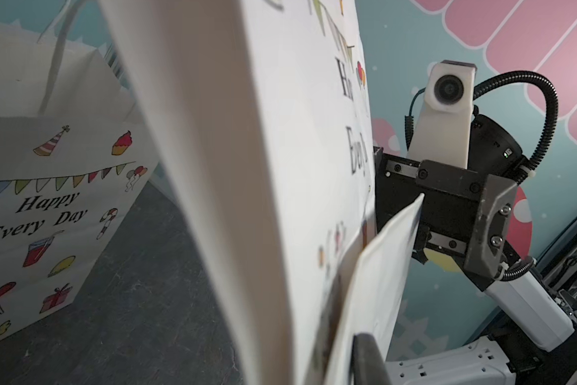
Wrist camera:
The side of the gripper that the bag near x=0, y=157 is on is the left.
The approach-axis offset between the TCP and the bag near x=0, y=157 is 149 millimetres.
